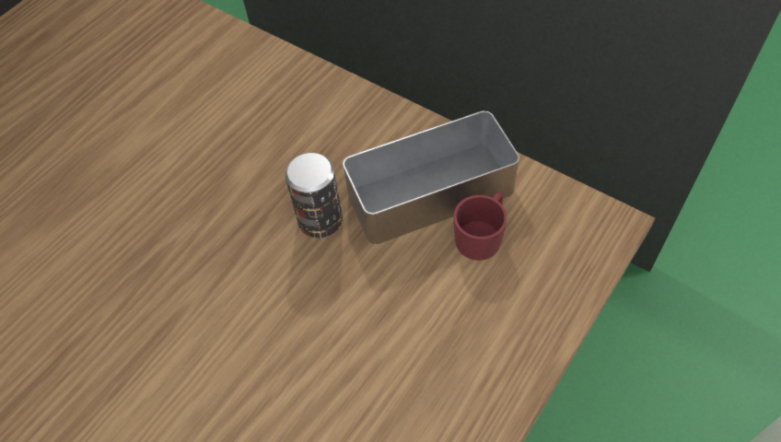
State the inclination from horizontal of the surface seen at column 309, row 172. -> Roughly 0°.
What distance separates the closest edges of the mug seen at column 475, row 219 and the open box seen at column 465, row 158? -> Roughly 0.014 metres.
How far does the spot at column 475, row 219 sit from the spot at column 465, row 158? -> Roughly 0.119 metres.
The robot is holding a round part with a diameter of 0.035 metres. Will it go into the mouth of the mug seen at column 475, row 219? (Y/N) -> Y.
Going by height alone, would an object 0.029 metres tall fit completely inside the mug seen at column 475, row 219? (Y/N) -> Y.
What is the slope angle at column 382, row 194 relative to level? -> Roughly 0°.
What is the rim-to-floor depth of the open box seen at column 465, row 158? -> Roughly 0.076 metres.
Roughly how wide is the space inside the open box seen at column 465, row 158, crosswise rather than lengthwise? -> Roughly 0.104 metres.
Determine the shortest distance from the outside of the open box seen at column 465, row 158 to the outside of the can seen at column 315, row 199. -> Roughly 0.019 metres.
